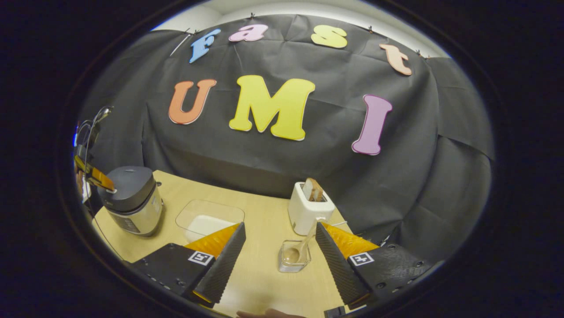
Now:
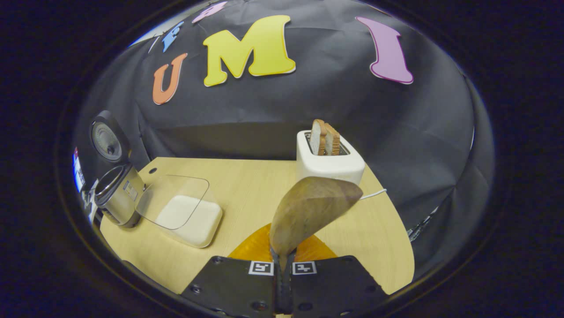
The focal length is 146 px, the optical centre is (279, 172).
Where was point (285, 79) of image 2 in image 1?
[294, 145]
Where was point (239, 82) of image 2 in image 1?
[260, 135]
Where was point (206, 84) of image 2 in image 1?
[231, 126]
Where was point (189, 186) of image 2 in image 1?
[218, 211]
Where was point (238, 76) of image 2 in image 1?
[261, 130]
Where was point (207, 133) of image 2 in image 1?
[219, 166]
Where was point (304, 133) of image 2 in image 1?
[299, 184]
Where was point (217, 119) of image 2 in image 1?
[233, 158]
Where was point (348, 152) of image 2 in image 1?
[326, 200]
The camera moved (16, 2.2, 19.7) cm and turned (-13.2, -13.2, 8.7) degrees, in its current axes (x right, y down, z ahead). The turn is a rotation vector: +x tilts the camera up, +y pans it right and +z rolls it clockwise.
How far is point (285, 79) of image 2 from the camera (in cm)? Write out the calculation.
Same point in image 1: (294, 145)
Lens distortion: too large to triangulate
Depth ≈ 37.1 cm
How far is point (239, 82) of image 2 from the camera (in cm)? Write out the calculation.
Same point in image 1: (260, 135)
Lens distortion: too large to triangulate
Depth ≈ 40.5 cm
